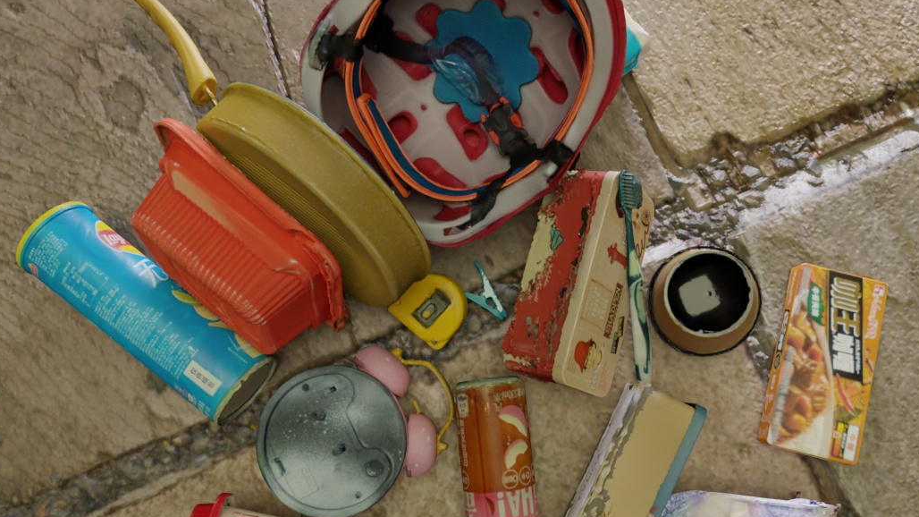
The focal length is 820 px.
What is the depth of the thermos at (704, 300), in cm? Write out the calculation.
Edges: (648, 299), (760, 299)
Actual span across the view: about 8.7 cm
Apparent span = 760 - 648 = 112 px
Depth = focal length * actual span / apparent span = 820 * 8.7 / 112 = 63.7 cm
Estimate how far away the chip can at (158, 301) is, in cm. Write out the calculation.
Edges: (34, 220), (253, 397)
Actual span across the view: about 22.7 cm
Apparent span = sqrt((253 - 34)^2 + (397 - 220)^2) = 282 px
Depth = focal length * actual span / apparent span = 820 * 22.7 / 282 = 66.0 cm
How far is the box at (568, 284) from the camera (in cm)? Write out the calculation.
Edges: (613, 171), (555, 382)
Actual span across the view: about 17.4 cm
Apparent span = sqrt((613 - 555)^2 + (382 - 171)^2) = 219 px
Depth = focal length * actual span / apparent span = 820 * 17.4 / 219 = 65.2 cm
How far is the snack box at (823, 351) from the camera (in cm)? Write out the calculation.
Edges: (839, 271), (805, 454)
Actual span across the view: about 15.4 cm
Apparent span = sqrt((839 - 805)^2 + (454 - 271)^2) = 186 px
Depth = focal length * actual span / apparent span = 820 * 15.4 / 186 = 67.9 cm
